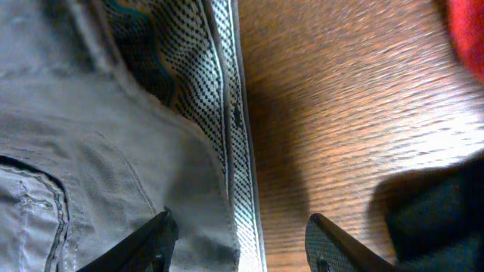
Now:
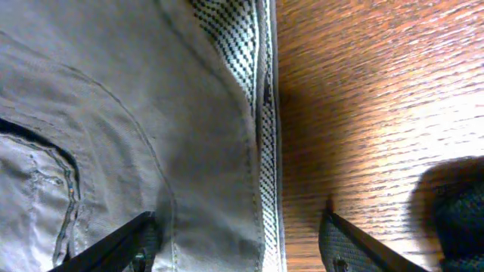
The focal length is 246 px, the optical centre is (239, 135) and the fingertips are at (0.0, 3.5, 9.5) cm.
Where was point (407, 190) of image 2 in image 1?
[365, 201]
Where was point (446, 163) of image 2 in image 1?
[394, 177]
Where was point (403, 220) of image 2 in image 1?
[363, 228]
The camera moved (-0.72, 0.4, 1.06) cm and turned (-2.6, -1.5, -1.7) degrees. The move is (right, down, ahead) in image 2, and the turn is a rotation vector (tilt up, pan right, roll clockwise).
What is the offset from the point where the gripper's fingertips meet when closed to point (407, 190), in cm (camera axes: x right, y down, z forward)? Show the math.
Match in image 1: (365, 201)
Lens distortion: small
Without the rotation = (365, 201) rotated by (2.6, 1.5, 1.7) degrees = (370, 194)
Disparity in x = 370 - 407 = -37 px
Pixels from centre = 370 - 239 = 131 px
Depth = (focal length × move right - pixels from centre × move ahead) / disparity = (246 × (-0.72) - 131 × 1.06) / (-37) = (-177.12 - 138.86) / (-37) = -315.98 / (-37) = 8.5 cm
Right of the camera = (x - centre x) × depth / focal length = (407 - 239) × 8.5 / 246 = 5.8 cm
Down from the camera = (y - centre y) × depth / focal length = (190 - 135) × 8.5 / 246 = 1.9 cm
Offset = (right, down, depth) - fingertips = (5.8, 1.9, 8.5) - (0.0, 3.5, 9.5) = (5.8, -1.6, -1.0) cm
Between the fingers? no
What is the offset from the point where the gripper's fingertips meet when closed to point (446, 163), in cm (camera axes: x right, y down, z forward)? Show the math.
Match in image 1: (394, 177)
Lens distortion: small
Without the rotation = (394, 177) rotated by (2.6, 1.5, 1.7) degrees = (401, 171)
Disparity in x = 401 - 446 = -45 px
Pixels from centre = 401 - 239 = 162 px
Depth = (focal length × move right - pixels from centre × move ahead) / disparity = (246 × (-0.72) - 162 × 1.06) / (-45) = (-177.12 - 171.72) / (-45) = -348.84 / (-45) = 7.8 cm
Right of the camera = (x - centre x) × depth / focal length = (446 - 239) × 7.8 / 246 = 6.6 cm
Down from the camera = (y - centre y) × depth / focal length = (163 - 135) × 7.8 / 246 = 0.9 cm
Offset = (right, down, depth) - fingertips = (6.6, 0.9, 7.8) - (0.0, 3.5, 9.5) = (6.6, -2.6, -1.7) cm
Between the fingers? no
